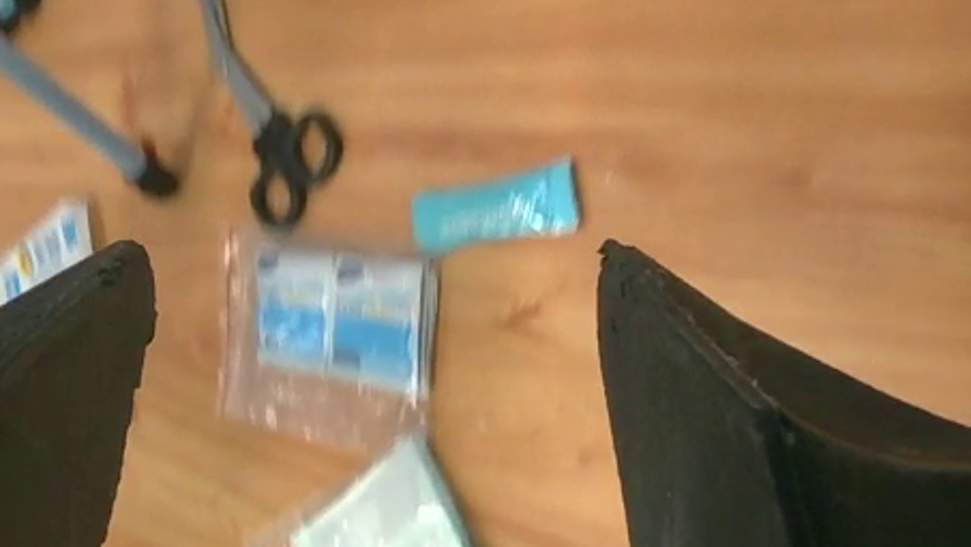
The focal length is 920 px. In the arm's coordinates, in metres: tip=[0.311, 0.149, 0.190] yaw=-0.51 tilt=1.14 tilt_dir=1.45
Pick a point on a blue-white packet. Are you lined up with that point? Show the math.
Blue-white packet: at (519, 207)
Where the gripper would land if lowered straight down: (758, 260)
Offset right in the picture ≈ -0.086 m
Offset up in the picture ≈ 0.021 m
Picture right, in the arm's axes = (cos(yaw), sin(yaw)) = (cos(-0.51), sin(-0.51)) = (0.873, -0.488)
Picture up, in the arm's axes = (-sin(yaw), cos(yaw)) = (0.488, 0.873)
Move = offset right × picture right + offset up × picture up = -0.086 × (0.873, -0.488) + 0.021 × (0.488, 0.873) = (-0.065, 0.060) m
Target = tip + move = (0.311, 0.149) + (-0.065, 0.060) = (0.246, 0.209) m
Distance to move = √((-0.065)² + 0.060²) = 0.088 m
Lined up (within 0.02 m)? 0.088 ≥ 0.02, so no
